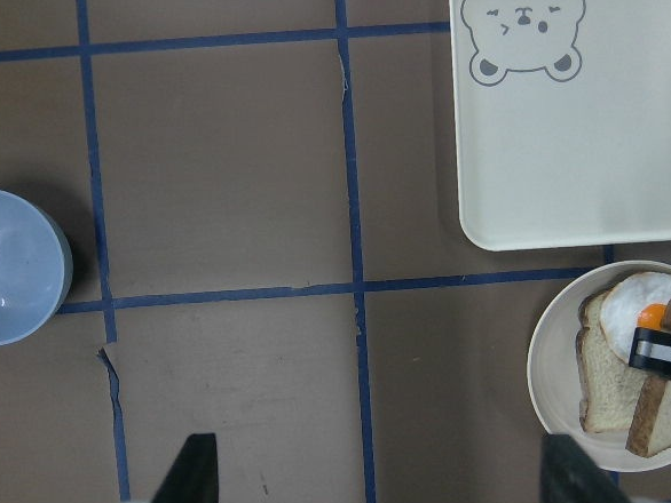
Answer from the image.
| real distance the plate at x=550, y=369 to point x=222, y=332 (centimeters) | 31.4 |
| point x=101, y=210 distance to camera (centimeters) | 50.1 |
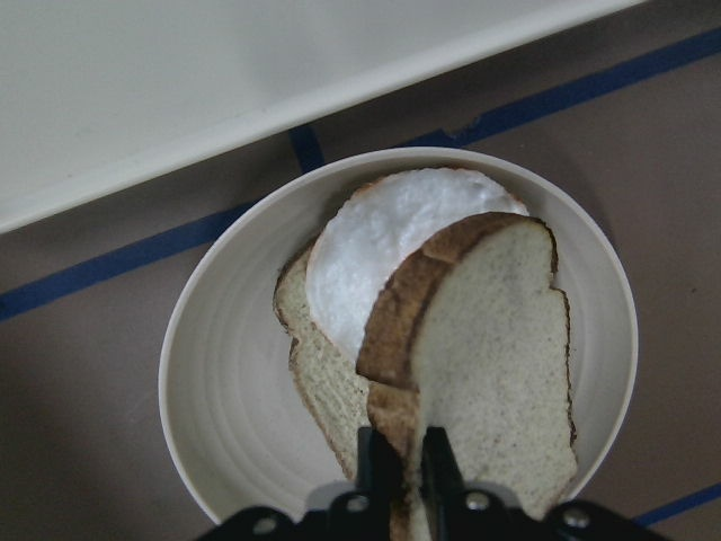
| real distance the paler slice at x=321, y=383 to the bread at x=497, y=339 (centimeters) | 7.9 |
| the bread at x=497, y=339 distance to camera (centimeters) | 16.9 |
